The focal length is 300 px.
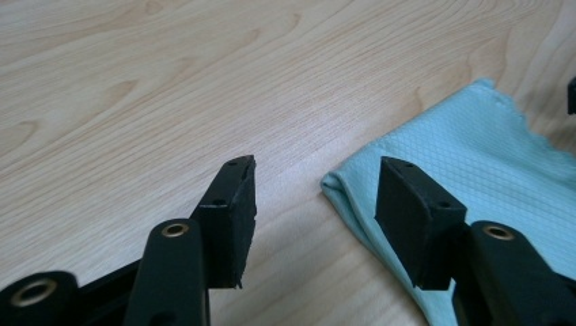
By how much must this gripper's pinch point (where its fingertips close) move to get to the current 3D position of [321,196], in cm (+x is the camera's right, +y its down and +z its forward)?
(0.6, 0.8, 2.4)

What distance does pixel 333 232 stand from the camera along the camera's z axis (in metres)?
0.13

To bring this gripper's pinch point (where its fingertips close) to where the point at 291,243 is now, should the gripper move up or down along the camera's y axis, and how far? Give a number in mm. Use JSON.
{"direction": "down", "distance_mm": 27}

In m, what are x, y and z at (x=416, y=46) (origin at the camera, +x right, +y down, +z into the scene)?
(0.086, -0.078, 0.197)

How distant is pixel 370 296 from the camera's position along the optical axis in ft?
0.39

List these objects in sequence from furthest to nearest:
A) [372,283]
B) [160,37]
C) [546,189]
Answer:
1. [160,37]
2. [546,189]
3. [372,283]

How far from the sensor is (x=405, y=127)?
0.15 meters

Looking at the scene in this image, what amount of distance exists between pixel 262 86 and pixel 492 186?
0.13 metres

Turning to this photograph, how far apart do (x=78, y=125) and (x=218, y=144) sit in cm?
7.1

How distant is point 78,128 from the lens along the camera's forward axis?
14.6 centimetres

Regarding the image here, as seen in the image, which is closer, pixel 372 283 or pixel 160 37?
pixel 372 283

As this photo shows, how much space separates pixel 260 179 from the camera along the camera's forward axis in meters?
0.14

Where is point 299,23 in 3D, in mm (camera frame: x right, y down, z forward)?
(8, -95, 201)

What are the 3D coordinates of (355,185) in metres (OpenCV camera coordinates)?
(0.029, 0.010, 0.129)

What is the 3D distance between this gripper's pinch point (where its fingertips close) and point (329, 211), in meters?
0.03

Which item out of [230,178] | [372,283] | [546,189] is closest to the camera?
[230,178]

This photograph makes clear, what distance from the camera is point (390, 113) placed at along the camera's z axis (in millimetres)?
166

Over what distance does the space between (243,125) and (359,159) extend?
6.3 centimetres

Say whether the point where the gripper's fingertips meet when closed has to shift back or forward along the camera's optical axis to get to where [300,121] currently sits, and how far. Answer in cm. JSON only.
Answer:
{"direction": "forward", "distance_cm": 4.5}

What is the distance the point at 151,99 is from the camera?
0.520ft

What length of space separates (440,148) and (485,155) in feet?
0.07

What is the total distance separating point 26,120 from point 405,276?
19.2 centimetres

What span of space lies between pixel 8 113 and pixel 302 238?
0.16 meters

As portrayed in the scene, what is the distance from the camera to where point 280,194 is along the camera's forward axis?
0.14 meters

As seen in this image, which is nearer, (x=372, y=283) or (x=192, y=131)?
(x=372, y=283)

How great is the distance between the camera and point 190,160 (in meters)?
0.14
